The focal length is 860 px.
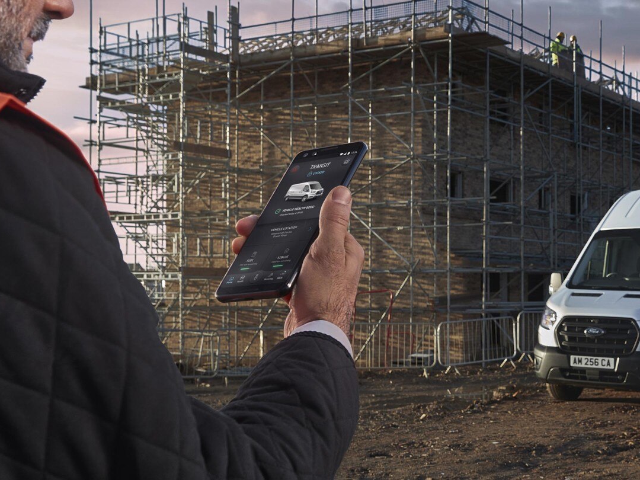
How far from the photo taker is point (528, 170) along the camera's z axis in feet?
74.2

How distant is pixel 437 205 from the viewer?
67.7 ft

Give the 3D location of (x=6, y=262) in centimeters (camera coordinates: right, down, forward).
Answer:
(-35, 2, 94)

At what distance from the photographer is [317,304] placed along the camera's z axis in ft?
5.16

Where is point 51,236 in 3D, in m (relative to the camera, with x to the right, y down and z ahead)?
(-0.31, 0.00, 0.97)

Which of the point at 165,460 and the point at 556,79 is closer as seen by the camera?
the point at 165,460

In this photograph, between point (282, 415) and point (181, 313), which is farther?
point (181, 313)

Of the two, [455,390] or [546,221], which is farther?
[546,221]

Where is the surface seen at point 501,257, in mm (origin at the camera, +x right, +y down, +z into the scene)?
(4601, 444, 21941)

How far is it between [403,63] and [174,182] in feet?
22.8

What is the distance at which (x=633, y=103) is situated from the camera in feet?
94.4

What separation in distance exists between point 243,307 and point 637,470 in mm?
15302

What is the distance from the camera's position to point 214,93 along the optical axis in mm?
24448

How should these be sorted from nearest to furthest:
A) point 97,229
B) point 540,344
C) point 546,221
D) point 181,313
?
point 97,229
point 540,344
point 181,313
point 546,221

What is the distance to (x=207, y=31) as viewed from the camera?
22.1m

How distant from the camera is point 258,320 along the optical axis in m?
22.4

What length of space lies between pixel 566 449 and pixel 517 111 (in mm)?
16193

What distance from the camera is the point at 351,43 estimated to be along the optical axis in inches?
801

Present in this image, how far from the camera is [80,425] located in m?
0.99

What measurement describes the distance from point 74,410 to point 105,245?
0.20 meters

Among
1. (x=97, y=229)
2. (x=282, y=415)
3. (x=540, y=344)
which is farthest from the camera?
(x=540, y=344)

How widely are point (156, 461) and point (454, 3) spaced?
66.0 feet

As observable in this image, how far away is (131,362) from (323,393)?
42 centimetres
